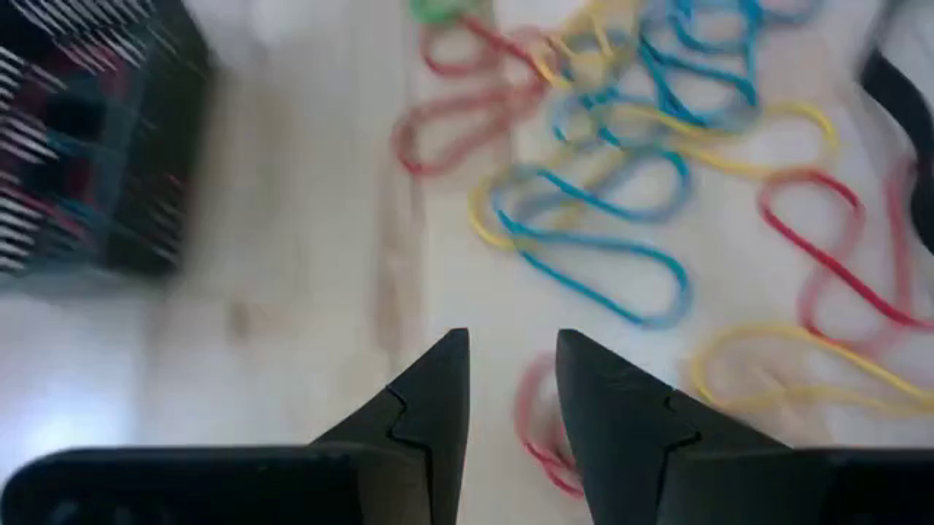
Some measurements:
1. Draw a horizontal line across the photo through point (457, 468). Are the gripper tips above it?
Yes
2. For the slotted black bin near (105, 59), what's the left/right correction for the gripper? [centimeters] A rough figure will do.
Left 21 cm
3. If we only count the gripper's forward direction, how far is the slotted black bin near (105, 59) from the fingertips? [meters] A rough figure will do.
0.17 m
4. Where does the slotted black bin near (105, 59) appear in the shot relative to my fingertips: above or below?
Above
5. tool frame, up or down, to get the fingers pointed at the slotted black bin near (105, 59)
Up
